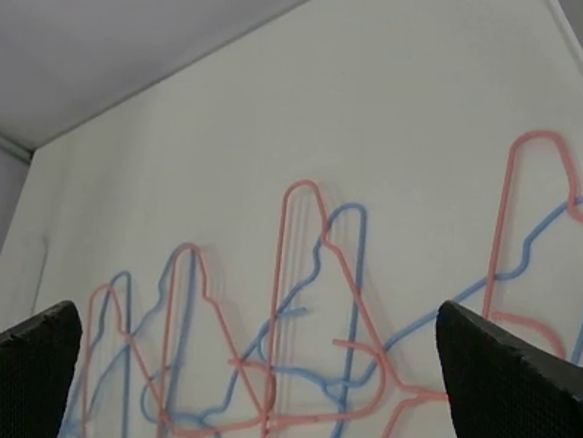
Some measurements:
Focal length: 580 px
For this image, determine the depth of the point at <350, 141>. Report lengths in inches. 22.0
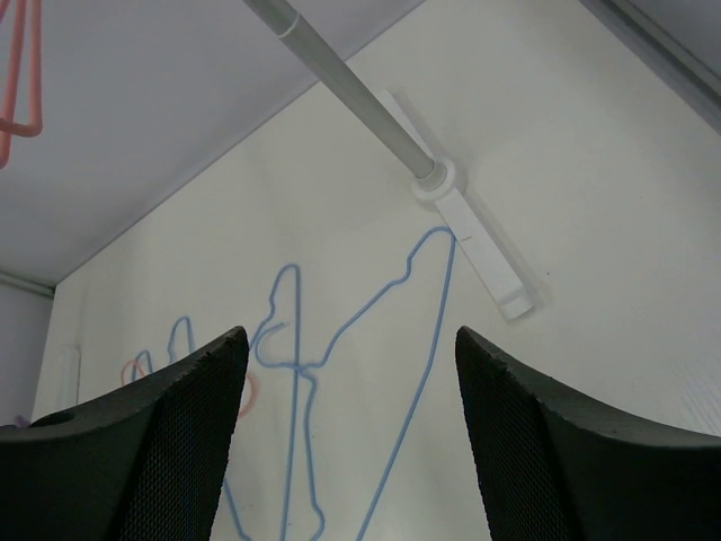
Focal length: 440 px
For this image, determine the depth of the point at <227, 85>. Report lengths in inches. 28.9
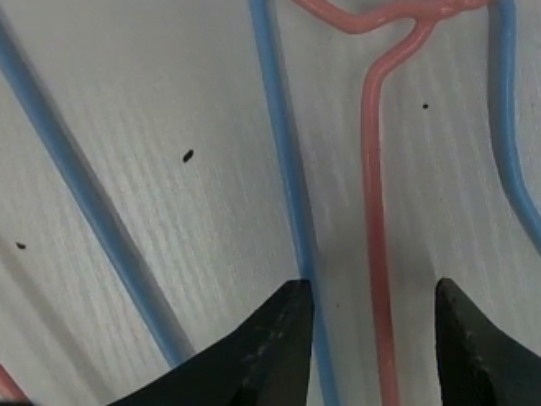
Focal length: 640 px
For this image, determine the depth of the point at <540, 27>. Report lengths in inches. 5.3
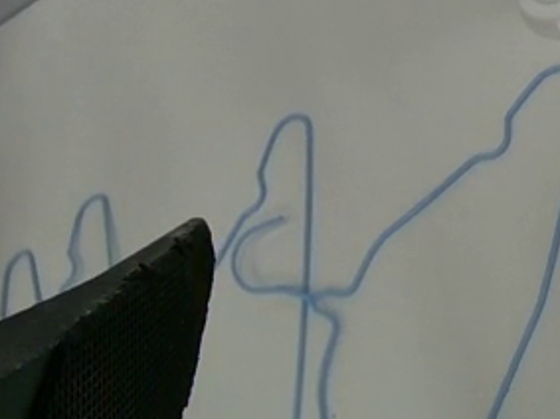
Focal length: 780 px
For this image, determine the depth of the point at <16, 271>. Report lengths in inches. 30.1
